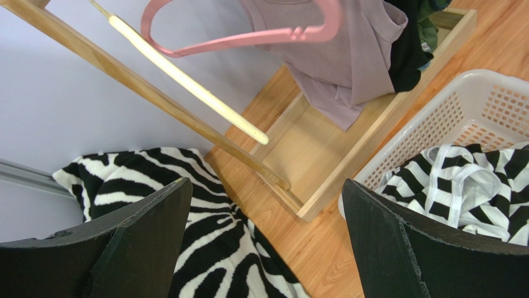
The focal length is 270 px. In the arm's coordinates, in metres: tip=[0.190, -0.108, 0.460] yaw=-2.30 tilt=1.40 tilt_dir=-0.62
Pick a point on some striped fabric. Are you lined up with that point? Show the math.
Striped fabric: at (460, 184)
Going straight down, the gripper lands at: (395, 263)
Offset right in the picture: about 0.121 m
Offset up in the picture: about 0.084 m
Picture right, in the arm's axes = (cos(yaw), sin(yaw)) = (cos(-2.30), sin(-2.30)) = (-0.666, -0.746)
Picture up, in the arm's axes = (-sin(yaw), cos(yaw)) = (0.746, -0.666)
Move = offset right * picture right + offset up * picture up = 0.121 * (-0.666, -0.746) + 0.084 * (0.746, -0.666) = (-0.018, -0.146) m
Target = tip + move = (0.190, -0.108) + (-0.018, -0.146) = (0.172, -0.254) m
Length of the move = sqrt((-0.018)^2 + (-0.146)^2) = 0.147 m
Lined up (within 0.02 m)? 0.147 >= 0.02, so no
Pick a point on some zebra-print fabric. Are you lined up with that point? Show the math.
Zebra-print fabric: at (230, 264)
Going straight down, the gripper lands at: (395, 263)
Offset right in the picture: about -0.272 m
Offset up in the picture: about -0.002 m
Picture right, in the arm's axes = (cos(yaw), sin(yaw)) = (cos(-2.30), sin(-2.30)) = (-0.666, -0.746)
Picture up, in the arm's axes = (-sin(yaw), cos(yaw)) = (0.746, -0.666)
Move = offset right * picture right + offset up * picture up = -0.272 * (-0.666, -0.746) + (-0.002) * (0.746, -0.666) = (0.180, 0.204) m
Target = tip + move = (0.190, -0.108) + (0.180, 0.204) = (0.370, 0.096) m
Length of the move = sqrt(0.180^2 + 0.204^2) = 0.272 m
Lined up (within 0.02 m)? 0.272 >= 0.02, so no
